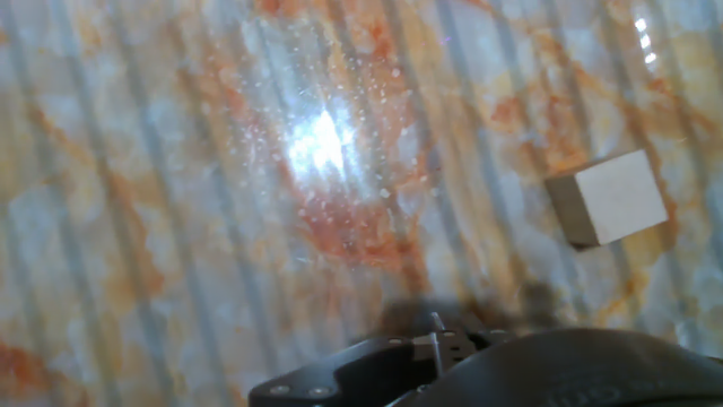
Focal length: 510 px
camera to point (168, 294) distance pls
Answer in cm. About 43.8 cm.
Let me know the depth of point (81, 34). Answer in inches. About 17.2 in.
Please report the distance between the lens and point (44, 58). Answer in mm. About 437 mm.
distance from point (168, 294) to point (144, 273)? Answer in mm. About 28 mm.
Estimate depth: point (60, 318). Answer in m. About 0.434 m.
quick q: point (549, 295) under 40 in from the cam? Yep.
